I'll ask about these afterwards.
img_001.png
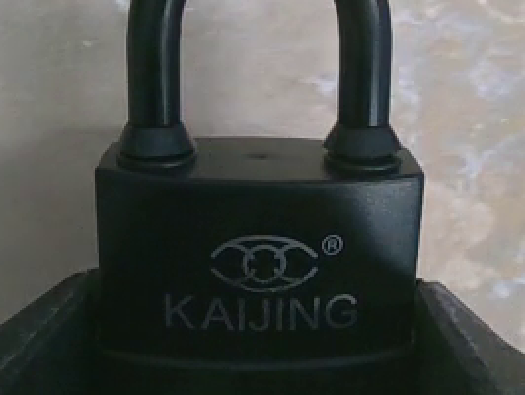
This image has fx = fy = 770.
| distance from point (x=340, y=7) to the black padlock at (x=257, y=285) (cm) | 4.4 |
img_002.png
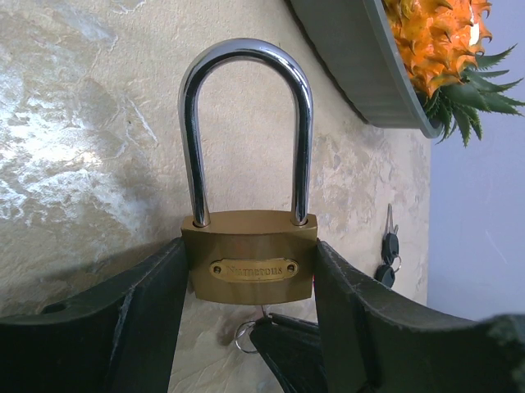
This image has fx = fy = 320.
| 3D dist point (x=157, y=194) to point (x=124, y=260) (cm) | 3.2 |
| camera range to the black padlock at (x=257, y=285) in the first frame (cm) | 11.9 |
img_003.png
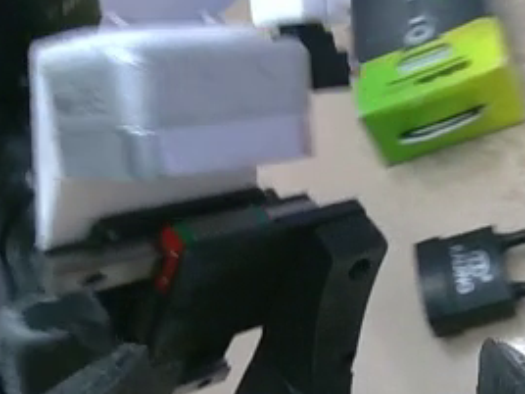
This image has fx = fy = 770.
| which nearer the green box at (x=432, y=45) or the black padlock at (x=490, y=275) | black padlock |
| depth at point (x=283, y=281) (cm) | 22.3 |
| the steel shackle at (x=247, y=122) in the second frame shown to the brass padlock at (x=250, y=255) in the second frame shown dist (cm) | 8.7 |
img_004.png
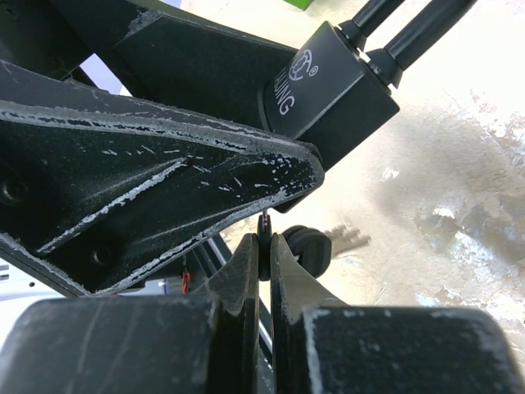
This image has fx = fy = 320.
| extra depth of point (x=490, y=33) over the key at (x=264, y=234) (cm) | 4.5 |
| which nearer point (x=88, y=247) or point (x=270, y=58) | point (x=88, y=247) |
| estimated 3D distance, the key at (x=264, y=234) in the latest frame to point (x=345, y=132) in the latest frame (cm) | 6.1 |
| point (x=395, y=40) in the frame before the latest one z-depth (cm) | 51.6 |
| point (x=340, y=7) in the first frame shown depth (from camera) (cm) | 11.6 |
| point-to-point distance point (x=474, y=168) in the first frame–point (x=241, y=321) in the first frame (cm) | 11.1 |
